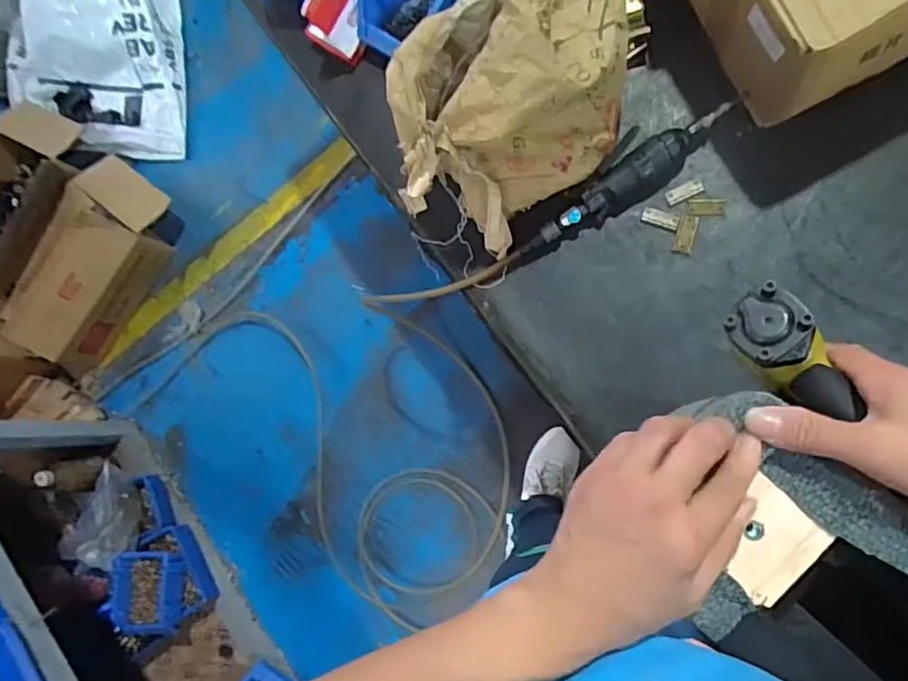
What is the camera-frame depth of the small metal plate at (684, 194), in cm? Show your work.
Edges: (665, 201), (703, 184)
Actual size across the line of sight ≈ 5.8 cm
Apparent size = sqrt((703 - 665)^2 + (201 - 184)^2) = 42 px
Focal length ≈ 600 px
Depth = focal length * actual size / apparent size = 600 * 5.8 / 42 = 82.9 cm
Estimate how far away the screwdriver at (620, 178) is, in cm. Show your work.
Edges: (533, 259), (734, 100)
Actual size across the line of sight ≈ 35.4 cm
Apparent size = sqrt((734 - 533)^2 + (259 - 100)^2) = 256 px
Depth = focal length * actual size / apparent size = 600 * 35.4 / 256 = 83.0 cm
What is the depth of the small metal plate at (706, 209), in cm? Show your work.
Edges: (687, 208), (725, 208)
Actual size across the line of sight ≈ 5.2 cm
Apparent size = 725 - 687 = 38 px
Depth = focal length * actual size / apparent size = 600 * 5.2 / 38 = 82.1 cm
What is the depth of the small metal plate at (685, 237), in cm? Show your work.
Edges: (690, 214), (680, 254)
Actual size across the line of sight ≈ 5.7 cm
Apparent size = sqrt((690 - 680)^2 + (254 - 214)^2) = 41 px
Depth = focal length * actual size / apparent size = 600 * 5.7 / 41 = 83.4 cm
